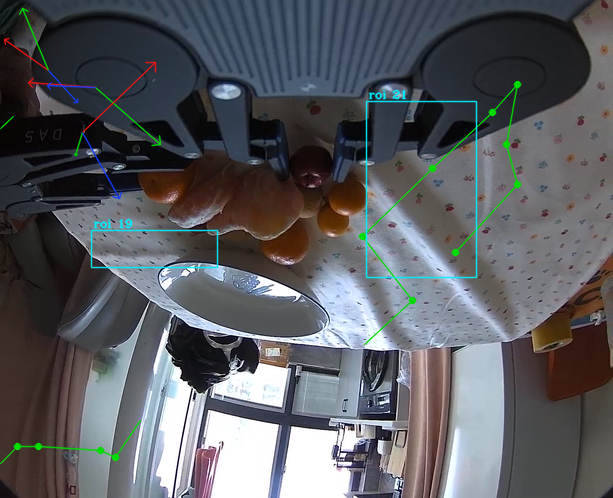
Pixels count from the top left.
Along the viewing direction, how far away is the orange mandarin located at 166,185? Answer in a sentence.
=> Looking through the camera, the orange mandarin located at 166,185 is about 164 millimeters away.
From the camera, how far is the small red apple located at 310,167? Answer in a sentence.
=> Relative to the camera, the small red apple located at 310,167 sits at a depth of 138 millimeters.
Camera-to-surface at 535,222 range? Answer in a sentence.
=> The distance from the camera to the surface at 535,222 is 183 millimeters.
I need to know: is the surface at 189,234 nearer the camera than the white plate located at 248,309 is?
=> Yes.
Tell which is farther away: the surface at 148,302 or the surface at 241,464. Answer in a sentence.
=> Between the surface at 148,302 and the surface at 241,464, the one lying at greater depth is the surface at 241,464.
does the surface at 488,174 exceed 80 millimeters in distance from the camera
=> Yes.
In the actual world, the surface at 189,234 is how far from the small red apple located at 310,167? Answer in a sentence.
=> The 3D distance between the surface at 189,234 and the small red apple located at 310,167 comes to 191 millimeters.
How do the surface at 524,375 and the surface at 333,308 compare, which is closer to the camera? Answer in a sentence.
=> Comparing the surface at 524,375 and the surface at 333,308, the smaller distance from the camera belongs to the surface at 333,308.
